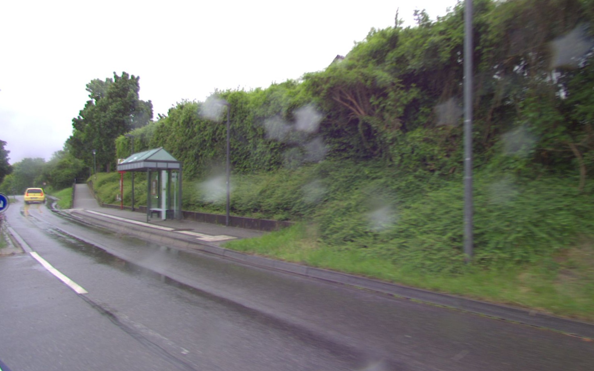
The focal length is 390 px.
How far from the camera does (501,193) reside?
7.03 m

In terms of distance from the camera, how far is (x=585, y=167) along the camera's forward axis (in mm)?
6650

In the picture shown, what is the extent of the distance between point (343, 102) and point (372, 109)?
0.83m

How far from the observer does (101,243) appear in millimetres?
11193

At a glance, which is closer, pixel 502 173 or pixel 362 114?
pixel 502 173

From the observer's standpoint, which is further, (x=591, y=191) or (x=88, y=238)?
(x=88, y=238)

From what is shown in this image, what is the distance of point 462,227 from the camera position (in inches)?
255

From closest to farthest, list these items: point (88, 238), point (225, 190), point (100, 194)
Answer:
point (88, 238), point (225, 190), point (100, 194)

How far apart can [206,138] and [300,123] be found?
6319 millimetres

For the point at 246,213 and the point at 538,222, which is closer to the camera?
the point at 538,222

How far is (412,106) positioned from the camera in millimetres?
10688

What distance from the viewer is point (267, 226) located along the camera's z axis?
501 inches

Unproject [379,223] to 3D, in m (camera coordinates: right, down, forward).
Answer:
(1.79, 0.80, 8.38)

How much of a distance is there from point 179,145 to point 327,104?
1203 cm

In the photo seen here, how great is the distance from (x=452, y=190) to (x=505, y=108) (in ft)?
13.1

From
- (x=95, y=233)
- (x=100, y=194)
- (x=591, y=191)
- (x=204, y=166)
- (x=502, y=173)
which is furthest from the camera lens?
(x=100, y=194)

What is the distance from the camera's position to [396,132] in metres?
9.80

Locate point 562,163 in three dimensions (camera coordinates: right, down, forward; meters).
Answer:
(5.27, -0.42, 7.53)

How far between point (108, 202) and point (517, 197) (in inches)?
1167

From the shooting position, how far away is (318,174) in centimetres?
1208

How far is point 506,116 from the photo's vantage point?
370 inches

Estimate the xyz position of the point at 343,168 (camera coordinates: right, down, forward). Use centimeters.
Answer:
(139, -50, 1152)

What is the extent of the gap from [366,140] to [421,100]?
1.95 m
